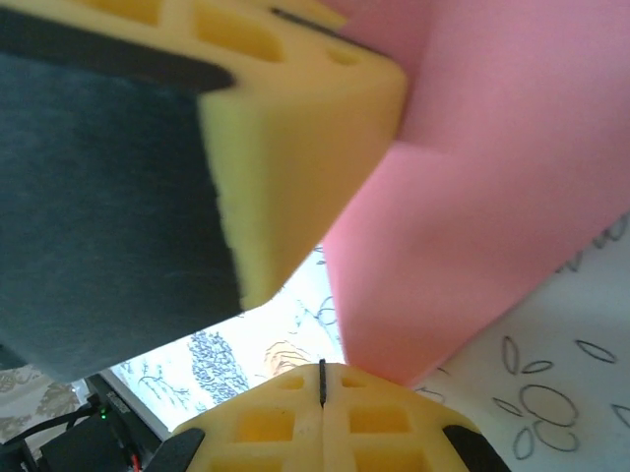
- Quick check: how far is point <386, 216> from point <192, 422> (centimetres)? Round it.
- 5 centimetres
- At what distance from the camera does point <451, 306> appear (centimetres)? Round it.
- 7 centimetres
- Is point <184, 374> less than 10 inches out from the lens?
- yes
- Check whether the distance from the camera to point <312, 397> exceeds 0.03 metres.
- yes
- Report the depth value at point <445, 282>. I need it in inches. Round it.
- 3 inches
